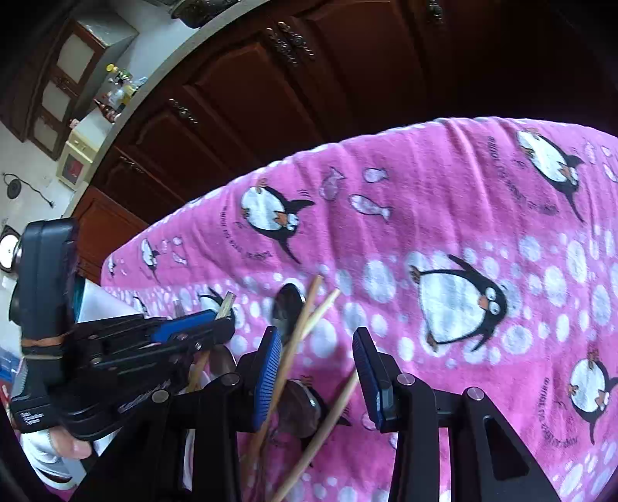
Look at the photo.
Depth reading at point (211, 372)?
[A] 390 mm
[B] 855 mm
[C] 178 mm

C

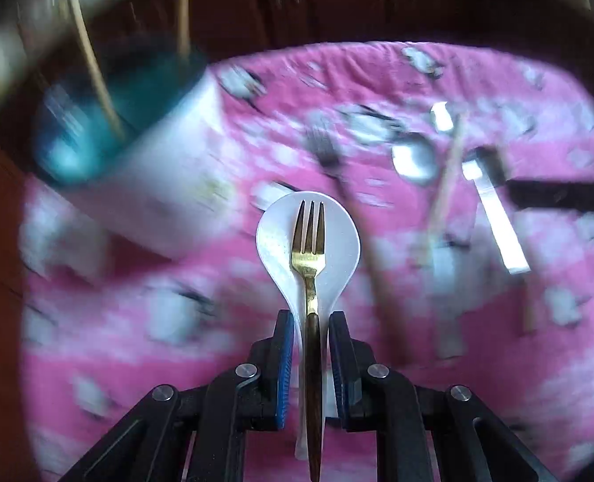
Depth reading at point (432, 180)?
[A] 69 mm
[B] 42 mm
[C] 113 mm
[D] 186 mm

D

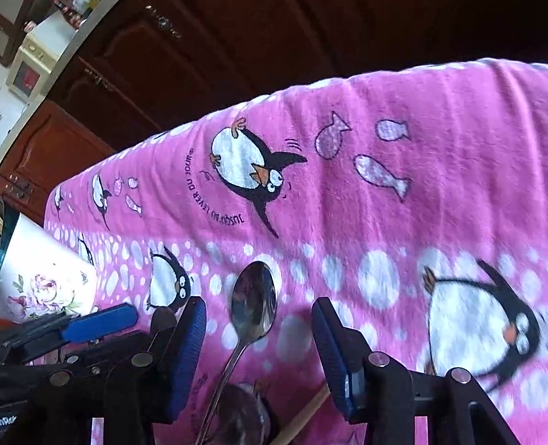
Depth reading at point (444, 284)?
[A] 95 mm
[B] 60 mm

A

